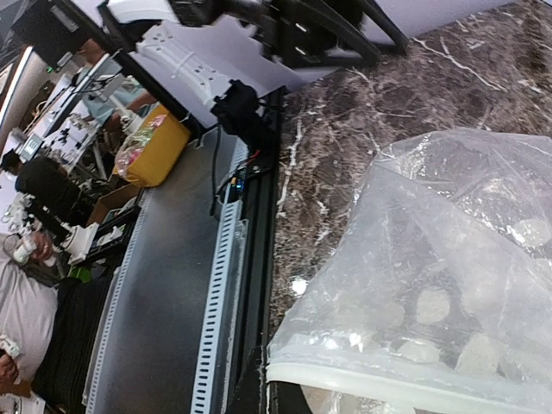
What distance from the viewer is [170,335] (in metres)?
0.472

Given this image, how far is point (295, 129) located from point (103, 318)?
656 mm

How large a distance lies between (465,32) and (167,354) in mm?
851

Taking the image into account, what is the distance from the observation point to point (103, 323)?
0.630 m

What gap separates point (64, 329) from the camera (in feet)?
2.404

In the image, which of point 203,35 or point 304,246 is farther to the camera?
point 203,35

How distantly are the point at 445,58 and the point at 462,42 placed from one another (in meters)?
0.065

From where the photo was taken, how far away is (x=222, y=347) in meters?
0.395

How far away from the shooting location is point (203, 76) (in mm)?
495

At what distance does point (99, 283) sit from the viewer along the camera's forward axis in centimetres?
80.1

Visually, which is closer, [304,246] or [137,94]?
[304,246]

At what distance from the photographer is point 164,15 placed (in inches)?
12.85

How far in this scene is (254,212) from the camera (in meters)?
0.523

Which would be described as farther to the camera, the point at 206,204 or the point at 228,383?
the point at 206,204

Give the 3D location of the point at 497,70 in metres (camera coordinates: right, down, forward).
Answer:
(0.385, -0.231, 0.356)

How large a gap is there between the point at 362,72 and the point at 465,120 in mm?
286

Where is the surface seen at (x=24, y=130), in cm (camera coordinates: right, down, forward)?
(-307.0, -97.0, 276.2)
